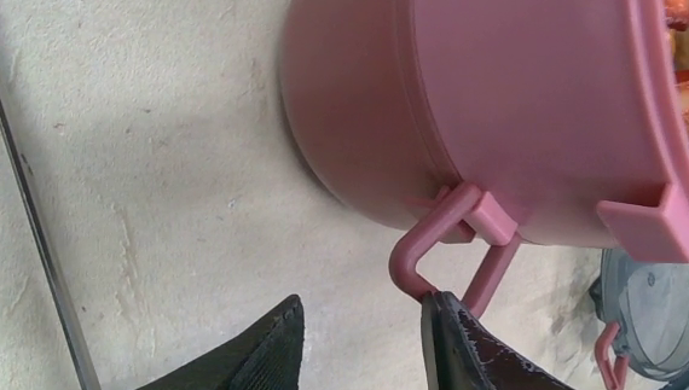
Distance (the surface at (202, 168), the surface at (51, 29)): 6.8 cm.
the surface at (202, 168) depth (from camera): 21.6 cm.
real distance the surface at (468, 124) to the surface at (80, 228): 13.9 cm.
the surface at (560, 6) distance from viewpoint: 10.8 cm.
